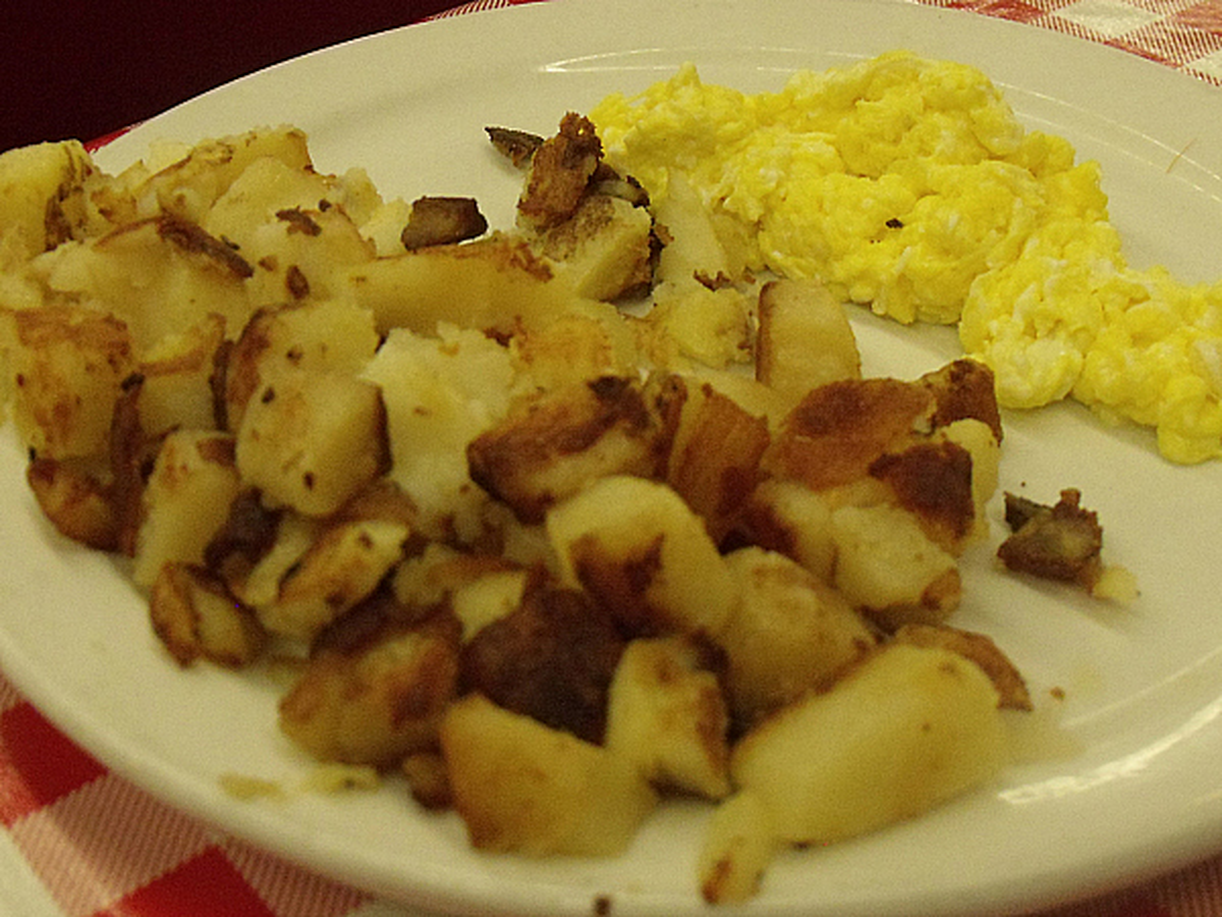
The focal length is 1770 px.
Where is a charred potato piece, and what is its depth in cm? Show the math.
Location: (538, 785)
Edges: (440, 740), (636, 828)
Span in the image = sqrt((636 - 440)^2 + (828 - 740)^2) = 215 px
Actual span: about 2.9 cm
Depth = focal length * actual span / span in the image = 1770 * 2.9 / 215 = 23.9 cm
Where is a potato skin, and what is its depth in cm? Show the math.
Location: (548, 661)
Edges: (467, 644), (612, 677)
Span in the image = sqrt((612 - 467)^2 + (677 - 644)^2) = 149 px
Actual span: about 2.1 cm
Depth = focal length * actual span / span in the image = 1770 * 2.1 / 149 = 24.9 cm
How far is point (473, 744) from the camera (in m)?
0.242
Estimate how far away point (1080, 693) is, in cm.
28.5
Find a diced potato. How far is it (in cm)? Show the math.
Location: (874, 746)
Edges: (746, 791), (996, 697)
Span in the image = sqrt((996 - 746)^2 + (791 - 697)^2) = 267 px
Actual span: about 3.7 cm
Depth = focal length * actual span / span in the image = 1770 * 3.7 / 267 = 24.5 cm
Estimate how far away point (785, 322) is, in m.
0.336
